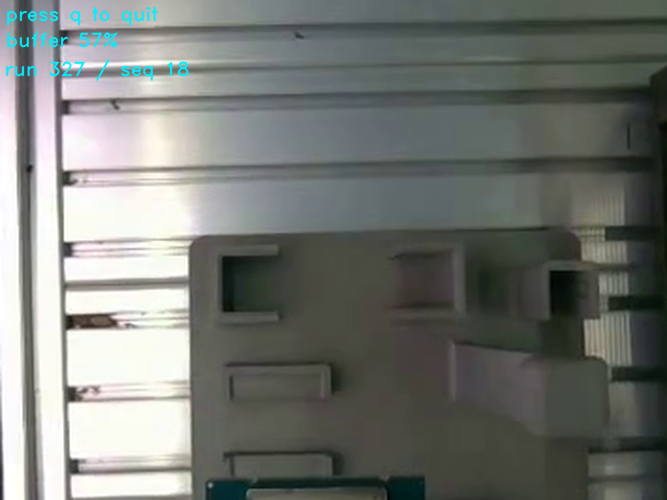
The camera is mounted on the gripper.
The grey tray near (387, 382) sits forty-one centimetres from the camera.
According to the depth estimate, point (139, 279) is forty centimetres from the camera.
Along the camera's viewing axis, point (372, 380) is forty-one centimetres out.
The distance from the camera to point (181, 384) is forty centimetres.
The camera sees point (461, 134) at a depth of forty-three centimetres.
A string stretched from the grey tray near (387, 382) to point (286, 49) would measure nineteen centimetres.
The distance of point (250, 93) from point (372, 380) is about seventeen centimetres.
